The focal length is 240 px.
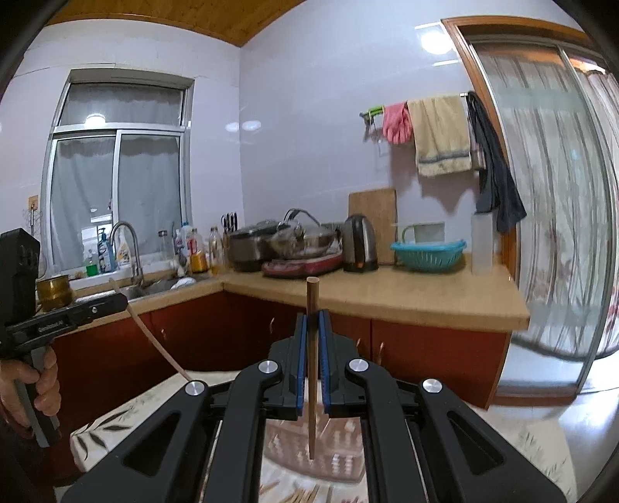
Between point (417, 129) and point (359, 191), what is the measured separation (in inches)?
17.34

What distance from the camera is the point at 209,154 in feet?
4.966

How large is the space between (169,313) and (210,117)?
1488 mm

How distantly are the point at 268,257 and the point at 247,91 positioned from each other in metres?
1.501

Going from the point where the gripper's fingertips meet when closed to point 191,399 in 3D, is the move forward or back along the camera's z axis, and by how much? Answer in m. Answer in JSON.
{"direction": "back", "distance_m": 0.071}

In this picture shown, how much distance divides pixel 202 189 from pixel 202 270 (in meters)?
0.605

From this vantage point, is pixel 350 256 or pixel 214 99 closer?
pixel 350 256

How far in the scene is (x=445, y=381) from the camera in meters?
0.485

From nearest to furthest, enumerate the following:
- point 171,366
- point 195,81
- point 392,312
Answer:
point 392,312, point 171,366, point 195,81

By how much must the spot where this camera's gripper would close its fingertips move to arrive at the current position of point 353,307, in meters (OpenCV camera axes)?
(0.107, 0.084, 0.476)

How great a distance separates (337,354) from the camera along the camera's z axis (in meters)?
0.090

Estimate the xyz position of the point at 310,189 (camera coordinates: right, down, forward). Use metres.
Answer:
(-0.010, -0.418, 1.340)

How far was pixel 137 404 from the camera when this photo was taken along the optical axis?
1.347 feet

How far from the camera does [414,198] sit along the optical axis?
986 millimetres

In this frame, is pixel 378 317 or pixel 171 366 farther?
pixel 171 366

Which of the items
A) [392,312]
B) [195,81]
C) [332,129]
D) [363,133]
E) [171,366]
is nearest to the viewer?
[392,312]

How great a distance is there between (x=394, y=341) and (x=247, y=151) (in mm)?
1683

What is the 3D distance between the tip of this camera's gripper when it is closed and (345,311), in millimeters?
513

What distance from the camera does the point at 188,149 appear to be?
54.95 inches

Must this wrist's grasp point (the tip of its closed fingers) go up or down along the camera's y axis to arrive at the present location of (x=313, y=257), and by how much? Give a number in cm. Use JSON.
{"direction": "up", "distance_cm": 5.2}

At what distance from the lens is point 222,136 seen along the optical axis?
157.7cm

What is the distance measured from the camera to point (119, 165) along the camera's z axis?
3.770 feet

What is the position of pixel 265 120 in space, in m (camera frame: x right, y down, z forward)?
(-0.341, -1.019, 1.484)

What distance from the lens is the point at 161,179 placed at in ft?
4.700

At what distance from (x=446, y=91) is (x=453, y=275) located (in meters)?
0.838

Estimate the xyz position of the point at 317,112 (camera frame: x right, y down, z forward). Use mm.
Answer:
(33, -876, 1210)

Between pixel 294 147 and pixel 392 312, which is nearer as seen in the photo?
pixel 392 312
